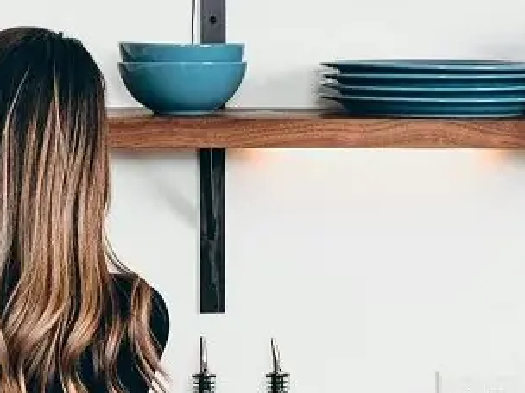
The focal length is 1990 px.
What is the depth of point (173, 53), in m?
2.33
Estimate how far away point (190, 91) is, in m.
2.35
